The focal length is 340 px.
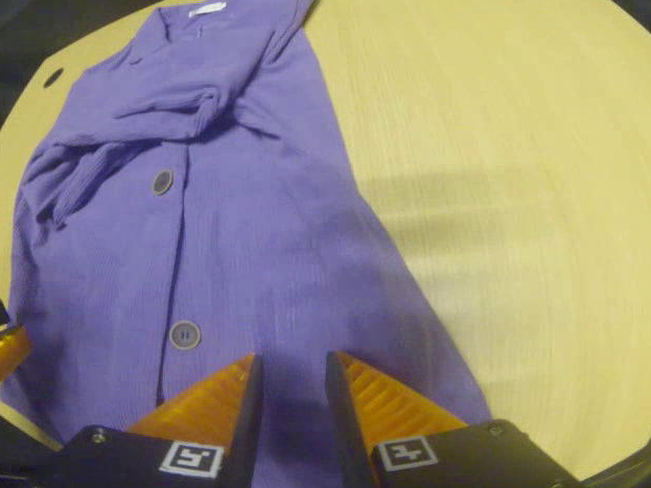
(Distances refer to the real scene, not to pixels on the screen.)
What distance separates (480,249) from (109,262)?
232mm

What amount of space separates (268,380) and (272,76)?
0.794ft

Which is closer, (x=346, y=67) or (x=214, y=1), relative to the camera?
(x=346, y=67)

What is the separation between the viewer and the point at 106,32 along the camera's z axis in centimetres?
42.6

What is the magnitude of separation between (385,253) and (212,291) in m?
0.10

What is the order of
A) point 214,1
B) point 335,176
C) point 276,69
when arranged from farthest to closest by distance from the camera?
point 214,1, point 276,69, point 335,176

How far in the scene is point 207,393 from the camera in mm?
110

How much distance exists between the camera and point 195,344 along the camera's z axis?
16.7cm

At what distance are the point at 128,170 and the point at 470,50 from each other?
310 mm

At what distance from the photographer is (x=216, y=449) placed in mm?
69

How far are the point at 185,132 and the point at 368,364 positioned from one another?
0.666ft

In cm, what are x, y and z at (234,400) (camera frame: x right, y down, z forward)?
(-3.1, 6.6, 10.7)

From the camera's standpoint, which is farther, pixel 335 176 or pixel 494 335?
pixel 335 176

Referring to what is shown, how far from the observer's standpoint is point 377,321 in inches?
6.32

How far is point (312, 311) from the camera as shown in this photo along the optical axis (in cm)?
16.7

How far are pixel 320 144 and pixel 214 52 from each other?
167mm

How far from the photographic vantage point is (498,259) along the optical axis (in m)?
0.17

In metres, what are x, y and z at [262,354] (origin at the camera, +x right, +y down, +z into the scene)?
(-0.030, 0.065, 0.161)

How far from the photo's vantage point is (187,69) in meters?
0.25

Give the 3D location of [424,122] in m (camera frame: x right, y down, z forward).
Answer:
(0.069, -0.091, 0.207)

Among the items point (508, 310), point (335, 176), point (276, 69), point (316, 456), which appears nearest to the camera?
point (316, 456)

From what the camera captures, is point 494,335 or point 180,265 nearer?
point 494,335

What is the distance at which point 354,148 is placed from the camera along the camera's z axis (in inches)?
8.24
